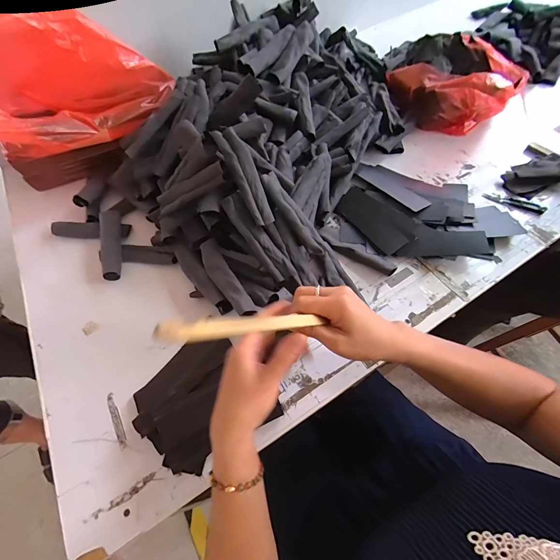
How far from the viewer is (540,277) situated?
633mm

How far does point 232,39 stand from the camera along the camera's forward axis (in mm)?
598

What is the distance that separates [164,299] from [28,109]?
634 millimetres

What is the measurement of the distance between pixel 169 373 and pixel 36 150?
1.773 ft

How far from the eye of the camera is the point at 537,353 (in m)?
1.157

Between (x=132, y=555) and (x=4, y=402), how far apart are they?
24.19 inches

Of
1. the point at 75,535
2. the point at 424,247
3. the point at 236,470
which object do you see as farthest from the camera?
the point at 424,247

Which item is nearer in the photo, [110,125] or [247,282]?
[247,282]

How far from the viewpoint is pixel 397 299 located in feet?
1.586

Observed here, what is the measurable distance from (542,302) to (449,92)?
1.684ft

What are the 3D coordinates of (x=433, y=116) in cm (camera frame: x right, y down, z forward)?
(34.4, -36.5, 66.8)

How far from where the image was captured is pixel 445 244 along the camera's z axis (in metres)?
0.512

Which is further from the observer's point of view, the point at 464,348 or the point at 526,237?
the point at 526,237

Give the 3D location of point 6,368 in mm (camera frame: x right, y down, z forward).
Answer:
(-735, 237, 800)

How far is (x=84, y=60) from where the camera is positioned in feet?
2.073

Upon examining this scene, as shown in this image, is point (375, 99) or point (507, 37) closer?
point (375, 99)

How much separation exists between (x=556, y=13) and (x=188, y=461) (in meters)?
1.256

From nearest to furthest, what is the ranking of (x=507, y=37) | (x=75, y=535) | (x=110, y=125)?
(x=75, y=535) < (x=110, y=125) < (x=507, y=37)

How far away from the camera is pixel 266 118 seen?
0.584m

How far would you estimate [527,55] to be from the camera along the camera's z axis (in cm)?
75.0

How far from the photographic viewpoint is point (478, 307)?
0.854 metres

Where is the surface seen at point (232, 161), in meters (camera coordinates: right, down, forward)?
(-0.068, -0.170, 0.429)

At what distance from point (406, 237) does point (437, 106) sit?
0.349 meters
